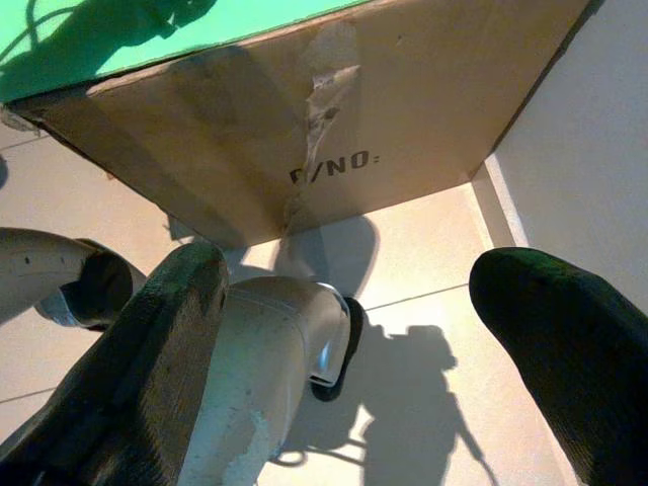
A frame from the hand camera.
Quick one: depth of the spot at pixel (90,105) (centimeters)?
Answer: Somewhere near 31.6 cm.
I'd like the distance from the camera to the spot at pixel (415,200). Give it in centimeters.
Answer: Approximately 75.9 cm.
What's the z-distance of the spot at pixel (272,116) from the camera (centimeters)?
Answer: It's 37.1 cm away.
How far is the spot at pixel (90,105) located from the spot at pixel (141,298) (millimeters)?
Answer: That's roughly 304 mm.
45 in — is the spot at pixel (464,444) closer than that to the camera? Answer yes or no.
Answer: yes
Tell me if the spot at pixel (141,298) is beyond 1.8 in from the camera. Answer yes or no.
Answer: yes
